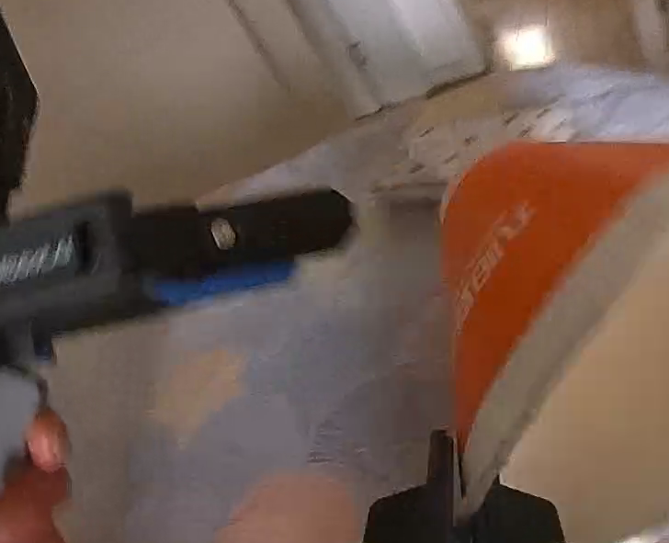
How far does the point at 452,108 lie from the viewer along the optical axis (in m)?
0.299

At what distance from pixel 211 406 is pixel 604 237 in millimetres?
208

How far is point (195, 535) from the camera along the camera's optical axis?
206mm

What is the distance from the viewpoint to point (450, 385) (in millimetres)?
187

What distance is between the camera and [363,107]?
2479 millimetres

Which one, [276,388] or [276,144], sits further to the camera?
[276,144]

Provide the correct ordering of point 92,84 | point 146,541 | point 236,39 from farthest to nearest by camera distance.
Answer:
point 236,39, point 92,84, point 146,541

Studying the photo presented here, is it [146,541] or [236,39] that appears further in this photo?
[236,39]

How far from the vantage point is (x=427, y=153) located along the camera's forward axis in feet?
0.929

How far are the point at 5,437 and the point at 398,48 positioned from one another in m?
2.354

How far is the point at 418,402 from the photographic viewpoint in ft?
0.624

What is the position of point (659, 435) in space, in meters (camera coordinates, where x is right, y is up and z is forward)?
(0.082, -0.042, 0.123)

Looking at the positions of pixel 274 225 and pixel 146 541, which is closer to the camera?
pixel 274 225

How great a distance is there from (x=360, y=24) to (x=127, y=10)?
163.1cm

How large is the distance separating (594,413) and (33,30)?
2.543 feet

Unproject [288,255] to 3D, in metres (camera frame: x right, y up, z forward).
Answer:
(-0.012, 0.004, 0.151)

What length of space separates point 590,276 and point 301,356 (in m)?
0.170

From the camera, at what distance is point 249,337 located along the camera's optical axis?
10.66 inches

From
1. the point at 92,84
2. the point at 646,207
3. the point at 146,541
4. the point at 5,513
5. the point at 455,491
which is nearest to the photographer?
the point at 646,207

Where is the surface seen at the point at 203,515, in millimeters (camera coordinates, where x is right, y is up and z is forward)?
(-57, -96, 211)

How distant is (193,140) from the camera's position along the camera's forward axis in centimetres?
87.8

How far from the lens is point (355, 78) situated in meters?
2.390

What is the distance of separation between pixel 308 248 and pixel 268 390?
101 mm
